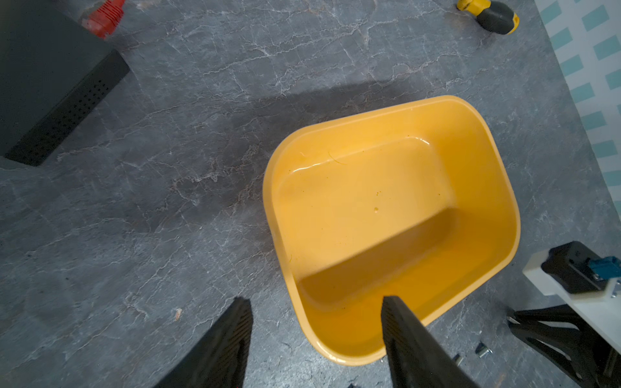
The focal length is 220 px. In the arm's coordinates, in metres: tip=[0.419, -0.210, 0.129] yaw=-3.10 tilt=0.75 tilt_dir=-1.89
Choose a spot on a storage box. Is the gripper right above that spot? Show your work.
Storage box: at (476, 161)
Going straight down, the gripper lands at: (289, 288)
Error right in the picture ≈ 0.216 m
Error up in the picture ≈ 0.110 m
Picture right, in the arm's axes = (cos(yaw), sin(yaw)) = (cos(-3.10), sin(-3.10)) = (-0.999, -0.042)
Picture up, in the arm's axes = (-sin(yaw), cos(yaw)) = (0.042, -0.999)
Move = error right × picture right + error up × picture up = 0.216 × (-0.999, -0.042) + 0.110 × (0.042, -0.999) = (-0.211, -0.119) m
New position = tip + move = (0.419, -0.210) + (-0.211, -0.119) = (0.208, -0.329) m
Distance to move = √((-0.211)² + (-0.119)²) = 0.242 m
Lined up (within 0.02 m)? 0.242 ≥ 0.02, so no
